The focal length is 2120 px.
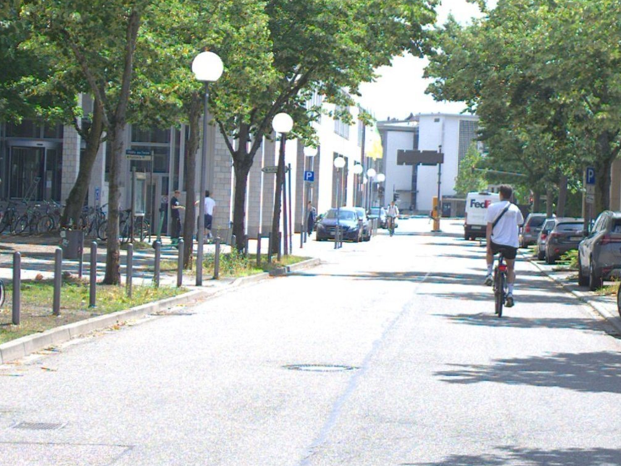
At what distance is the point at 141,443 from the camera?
46.0ft

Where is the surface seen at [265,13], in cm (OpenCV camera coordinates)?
(-91, -438, 4262)

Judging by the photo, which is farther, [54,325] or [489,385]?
[54,325]

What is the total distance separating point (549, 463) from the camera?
44.8 ft

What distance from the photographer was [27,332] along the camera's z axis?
2180 cm

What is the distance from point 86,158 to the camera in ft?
246

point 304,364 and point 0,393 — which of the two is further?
point 304,364

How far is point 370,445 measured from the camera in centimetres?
1419

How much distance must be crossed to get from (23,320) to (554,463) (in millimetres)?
10989

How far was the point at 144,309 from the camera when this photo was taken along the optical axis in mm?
28045

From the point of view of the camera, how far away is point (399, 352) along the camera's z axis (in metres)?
23.2

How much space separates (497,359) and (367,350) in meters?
1.55

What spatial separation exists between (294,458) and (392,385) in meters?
5.31

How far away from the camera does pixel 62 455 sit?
13.3 m

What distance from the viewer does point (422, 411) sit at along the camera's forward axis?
16678 mm

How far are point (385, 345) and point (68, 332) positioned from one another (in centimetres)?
394

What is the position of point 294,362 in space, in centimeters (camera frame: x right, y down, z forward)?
(-15, 128, 2102)

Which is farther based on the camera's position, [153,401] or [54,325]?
[54,325]

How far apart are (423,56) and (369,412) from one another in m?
37.9

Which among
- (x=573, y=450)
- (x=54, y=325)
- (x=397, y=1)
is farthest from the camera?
(x=397, y=1)

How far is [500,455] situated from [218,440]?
6.26ft

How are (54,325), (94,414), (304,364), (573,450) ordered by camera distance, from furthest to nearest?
(54,325)
(304,364)
(94,414)
(573,450)

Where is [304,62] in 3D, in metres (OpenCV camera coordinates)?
(-0.15, -3.89, 48.53)
